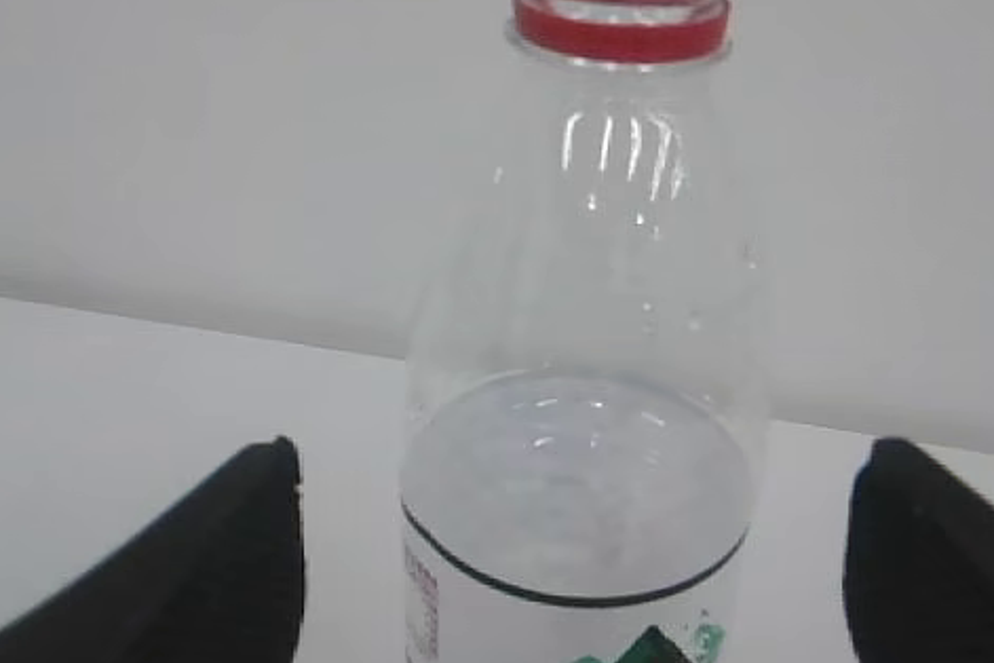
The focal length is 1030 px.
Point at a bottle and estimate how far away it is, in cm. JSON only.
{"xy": [585, 495], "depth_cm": 16.0}
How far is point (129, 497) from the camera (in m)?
0.367
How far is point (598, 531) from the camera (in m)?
0.161
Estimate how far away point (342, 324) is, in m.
0.474
